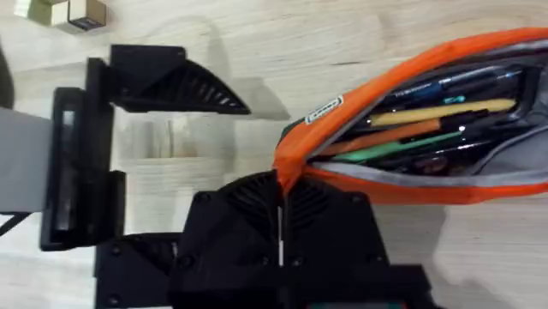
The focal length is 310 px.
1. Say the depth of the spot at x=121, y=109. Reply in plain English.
I'd estimate 41.0cm.
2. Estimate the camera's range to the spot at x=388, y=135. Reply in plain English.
24.3cm from the camera.
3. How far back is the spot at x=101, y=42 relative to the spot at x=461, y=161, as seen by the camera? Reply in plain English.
I'd say 18.6cm.
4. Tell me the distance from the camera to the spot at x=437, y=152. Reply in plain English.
24.5cm, roughly.
